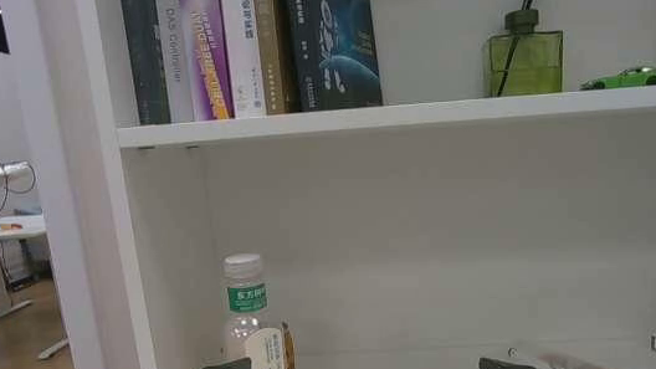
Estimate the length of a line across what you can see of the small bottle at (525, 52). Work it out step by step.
Actual size ≈ 9.4 cm
Edges: (485, 52), (562, 52)
Apparent size = 562 - 485 = 77 px
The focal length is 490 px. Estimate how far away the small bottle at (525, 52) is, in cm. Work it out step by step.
Depth = focal length * actual size / apparent size = 490 * 9.4 / 77 = 59.8 cm
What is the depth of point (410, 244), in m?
0.716
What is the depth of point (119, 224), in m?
0.421
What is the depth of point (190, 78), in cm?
52.1
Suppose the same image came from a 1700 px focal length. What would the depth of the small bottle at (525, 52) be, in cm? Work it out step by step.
Depth = focal length * actual size / apparent size = 1700 * 9.4 / 77 = 207.5 cm
